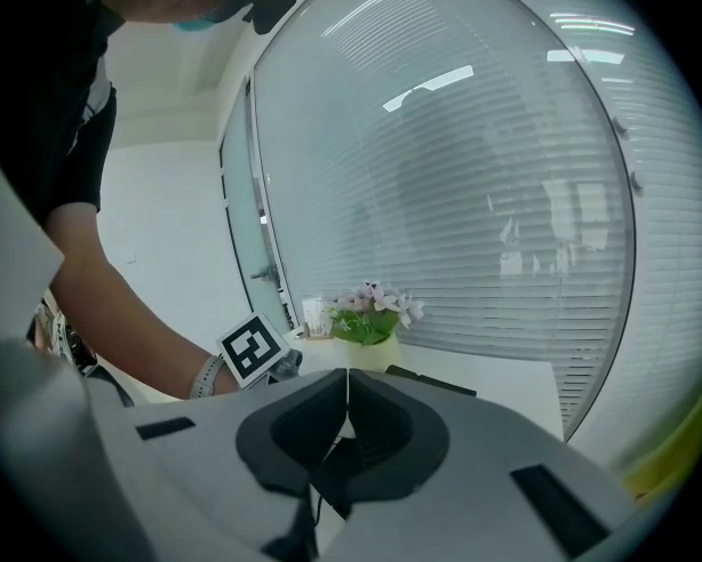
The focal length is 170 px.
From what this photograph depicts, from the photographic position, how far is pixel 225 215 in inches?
51.33

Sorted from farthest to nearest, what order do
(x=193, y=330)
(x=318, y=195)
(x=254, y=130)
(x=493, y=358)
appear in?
(x=193, y=330) > (x=254, y=130) > (x=318, y=195) > (x=493, y=358)

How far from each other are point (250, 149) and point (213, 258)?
1.016m

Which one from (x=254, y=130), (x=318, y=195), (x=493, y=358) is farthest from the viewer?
(x=254, y=130)

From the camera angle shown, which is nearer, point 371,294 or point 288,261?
point 371,294

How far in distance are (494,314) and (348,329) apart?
30.2cm

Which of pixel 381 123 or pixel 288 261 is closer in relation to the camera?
pixel 381 123

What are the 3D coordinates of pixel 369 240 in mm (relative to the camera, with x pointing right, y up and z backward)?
(49, 106, -445)

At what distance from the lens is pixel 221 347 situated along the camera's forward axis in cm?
15.7

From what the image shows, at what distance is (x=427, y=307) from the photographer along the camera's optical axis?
39.1cm

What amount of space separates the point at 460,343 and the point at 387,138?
1.642 ft

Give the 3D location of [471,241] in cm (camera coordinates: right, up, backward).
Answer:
(23.1, 7.6, -29.2)

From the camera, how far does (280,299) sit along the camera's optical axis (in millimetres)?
818

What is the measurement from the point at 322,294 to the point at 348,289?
13.2cm

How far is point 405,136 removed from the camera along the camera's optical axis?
0.303 m

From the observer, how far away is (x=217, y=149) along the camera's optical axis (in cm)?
116.7

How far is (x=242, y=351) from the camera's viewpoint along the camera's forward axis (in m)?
0.159

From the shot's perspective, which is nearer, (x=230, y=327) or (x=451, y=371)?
(x=451, y=371)

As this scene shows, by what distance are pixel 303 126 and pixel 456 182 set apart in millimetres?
532

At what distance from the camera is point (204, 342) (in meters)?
1.189

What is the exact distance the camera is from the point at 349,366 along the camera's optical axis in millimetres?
394

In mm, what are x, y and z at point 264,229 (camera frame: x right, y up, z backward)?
(-413, 251, -760)

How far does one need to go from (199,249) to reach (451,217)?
1.729 m
